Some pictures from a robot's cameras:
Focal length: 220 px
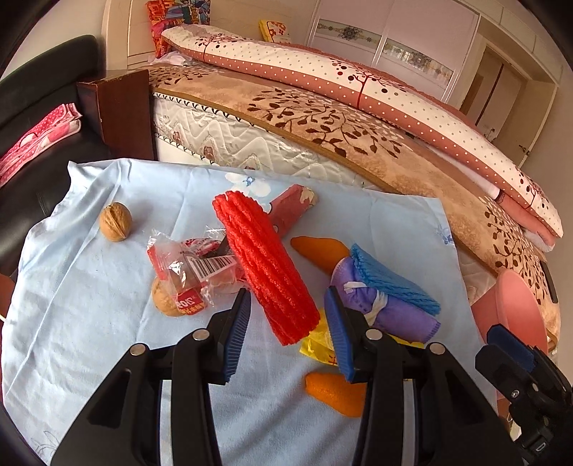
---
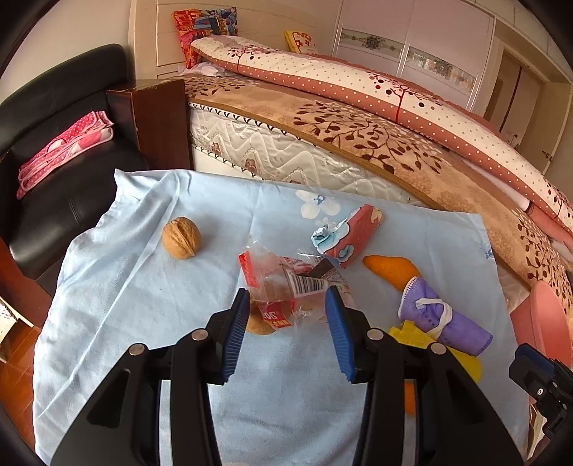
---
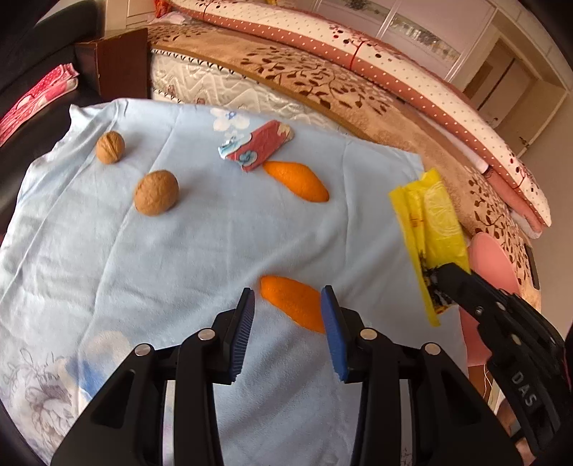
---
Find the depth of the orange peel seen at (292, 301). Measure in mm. 144 millimeters.
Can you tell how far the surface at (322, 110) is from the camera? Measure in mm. 372 millimeters.
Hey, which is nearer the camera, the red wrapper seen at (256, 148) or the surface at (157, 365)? The surface at (157, 365).
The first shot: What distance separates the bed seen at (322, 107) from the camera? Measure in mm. 463 millimeters.
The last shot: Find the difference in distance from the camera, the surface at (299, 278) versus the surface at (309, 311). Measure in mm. 23 millimeters.
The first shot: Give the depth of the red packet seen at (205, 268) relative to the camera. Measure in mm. 113 millimeters.
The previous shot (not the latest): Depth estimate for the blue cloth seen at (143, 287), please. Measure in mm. 149 millimeters.
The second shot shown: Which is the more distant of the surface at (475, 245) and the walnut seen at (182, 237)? The surface at (475, 245).
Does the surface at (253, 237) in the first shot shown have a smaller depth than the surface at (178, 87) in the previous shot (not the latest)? Yes.
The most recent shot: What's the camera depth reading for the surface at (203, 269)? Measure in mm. 150 millimeters.
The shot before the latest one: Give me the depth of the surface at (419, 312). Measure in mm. 149 millimeters.
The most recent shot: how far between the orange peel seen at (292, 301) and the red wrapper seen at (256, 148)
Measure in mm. 144 millimeters.
